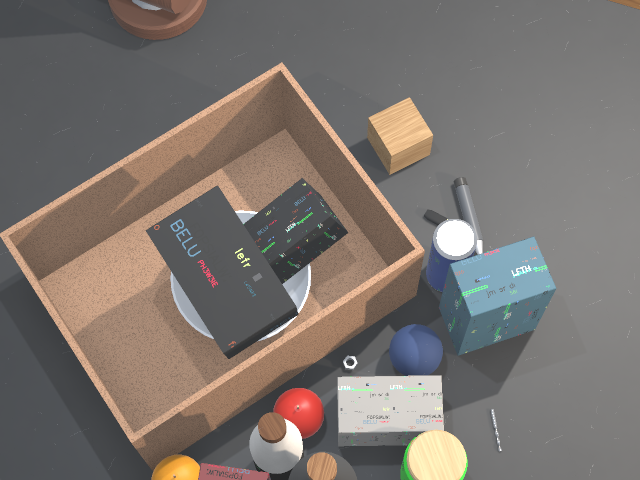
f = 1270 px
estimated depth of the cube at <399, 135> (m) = 1.65
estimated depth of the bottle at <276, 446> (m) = 1.37
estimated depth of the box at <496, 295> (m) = 1.46
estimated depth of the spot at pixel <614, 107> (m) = 1.73
